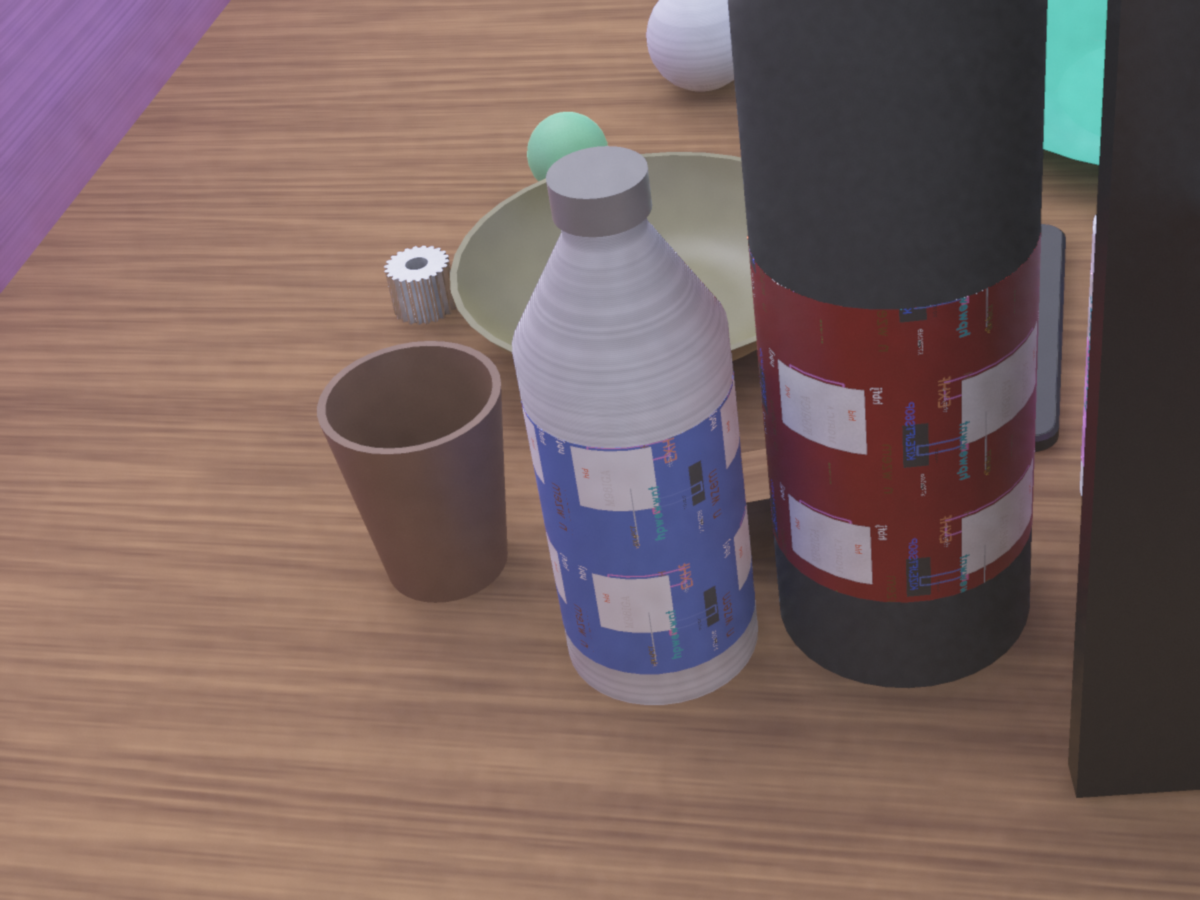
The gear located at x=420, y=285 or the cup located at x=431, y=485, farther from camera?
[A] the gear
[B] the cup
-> A
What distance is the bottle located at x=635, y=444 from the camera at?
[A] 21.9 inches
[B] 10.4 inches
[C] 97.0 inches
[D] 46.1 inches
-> A
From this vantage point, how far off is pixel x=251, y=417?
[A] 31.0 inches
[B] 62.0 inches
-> A
